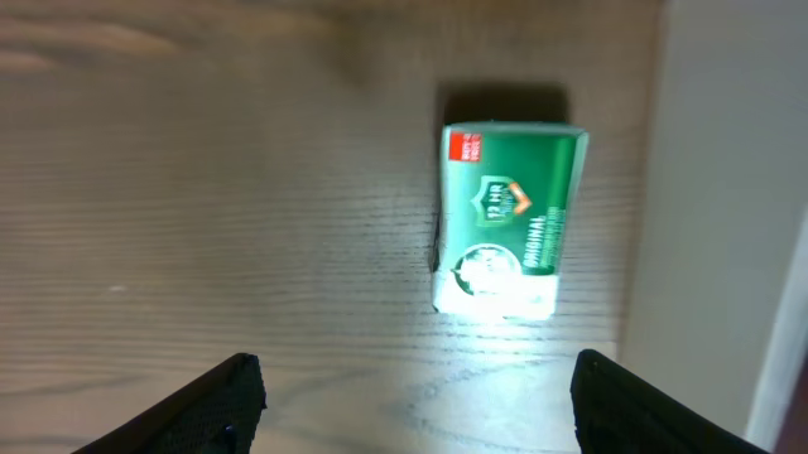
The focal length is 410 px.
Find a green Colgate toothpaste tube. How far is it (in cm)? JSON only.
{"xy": [511, 163], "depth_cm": 16.1}
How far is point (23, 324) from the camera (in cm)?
24.3
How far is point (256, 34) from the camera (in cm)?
17.4
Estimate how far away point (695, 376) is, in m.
0.230
